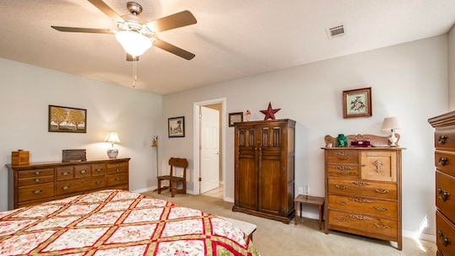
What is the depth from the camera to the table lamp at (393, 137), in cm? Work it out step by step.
Edge pixels: (391, 116), (391, 146)
Actual span across the view ≈ 38.2 cm
Span in pixels = 146 - 116 = 30 px
Focal length ≈ 190 px
Depth = focal length * actual span / span in pixels = 190 * 38.2 / 30 = 241.9 cm
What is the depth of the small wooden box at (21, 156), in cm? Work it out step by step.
Edge pixels: (11, 157), (29, 157)
Actual span across the view ≈ 28.0 cm
Span in pixels = 29 - 11 = 18 px
Depth = focal length * actual span / span in pixels = 190 * 28.0 / 18 = 295.6 cm
